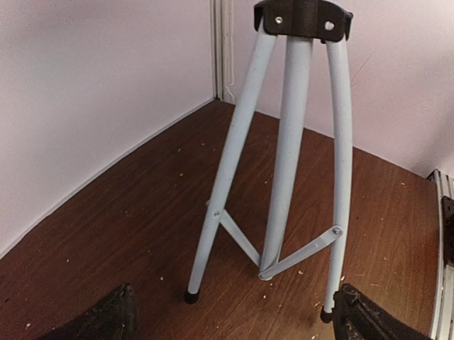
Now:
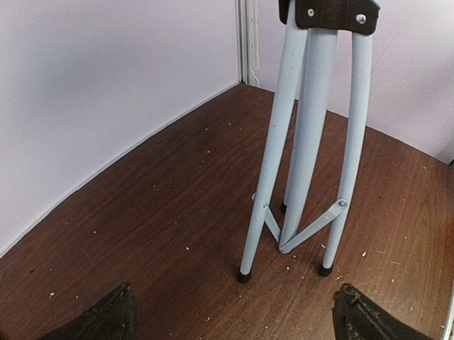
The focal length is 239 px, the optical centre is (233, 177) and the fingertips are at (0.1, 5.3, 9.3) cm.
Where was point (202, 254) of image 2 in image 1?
[176, 284]
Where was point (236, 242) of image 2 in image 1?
[210, 271]
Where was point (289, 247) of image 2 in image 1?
[270, 274]
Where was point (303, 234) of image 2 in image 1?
[287, 261]
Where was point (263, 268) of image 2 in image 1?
[239, 298]
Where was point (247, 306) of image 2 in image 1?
[225, 336]
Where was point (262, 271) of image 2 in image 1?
[238, 301]
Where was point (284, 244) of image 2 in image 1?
[263, 270]
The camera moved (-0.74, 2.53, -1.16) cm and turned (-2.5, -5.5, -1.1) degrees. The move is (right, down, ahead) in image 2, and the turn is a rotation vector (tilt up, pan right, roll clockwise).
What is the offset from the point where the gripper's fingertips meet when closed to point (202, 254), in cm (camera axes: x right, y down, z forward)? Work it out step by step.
Match in image 1: (176, 284)
Lens distortion: too large to triangulate
Depth by eye ~ 34.0 cm
Right of the camera ~ -4.5 cm
Down from the camera ~ 11.5 cm
Offset = (right, down, depth) - fingertips = (-4.5, 11.5, 34.0) - (0.1, 5.3, 9.3) = (-4.6, 6.2, 24.7) cm
Between the fingers? no
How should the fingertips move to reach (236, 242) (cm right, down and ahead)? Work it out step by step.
Match in image 1: (210, 271)
Lens distortion: too large to triangulate
Depth by eye ~ 35.2 cm
Right of the camera ~ 0.5 cm
Down from the camera ~ 9.9 cm
Offset = (right, down, depth) - fingertips = (0.5, 9.9, 35.2) - (0.1, 5.3, 9.3) = (0.4, 4.6, 25.9) cm
Between the fingers? no
